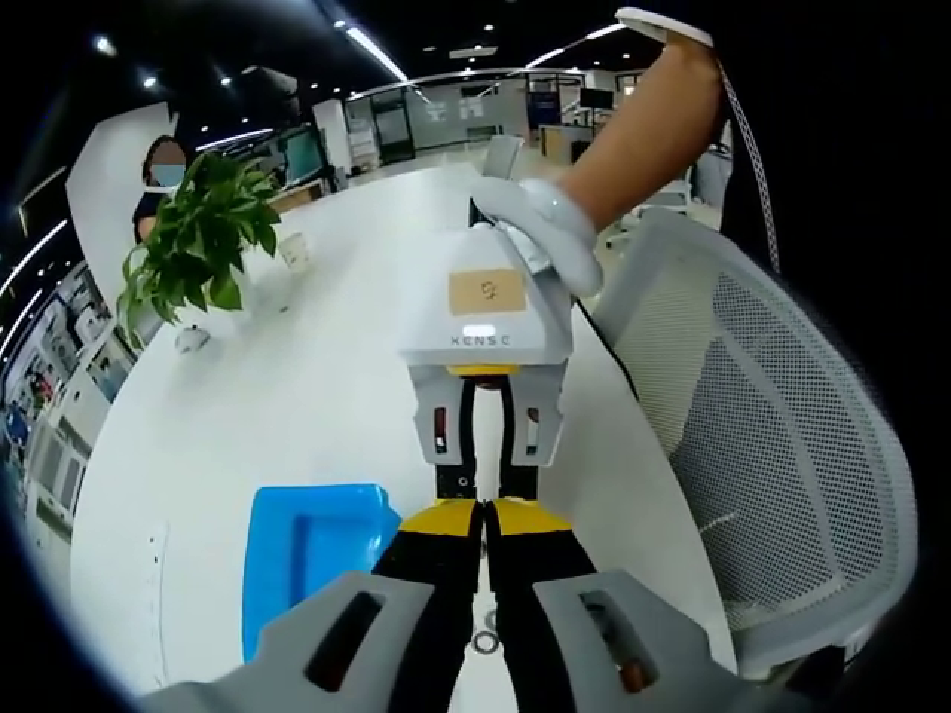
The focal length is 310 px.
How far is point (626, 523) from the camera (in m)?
0.20
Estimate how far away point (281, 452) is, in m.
0.28
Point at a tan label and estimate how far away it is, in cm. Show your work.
Location: (483, 290)
Edges: (449, 294), (523, 289)
Span in the image = √((523 - 449)² + (294 - 289)²) = 74 px
Real span ≈ 2.5 cm
Distance from the camera = focal length × real span / span in the image = 310 × 2.5 / 74 = 10.5 cm
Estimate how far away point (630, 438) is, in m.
0.25
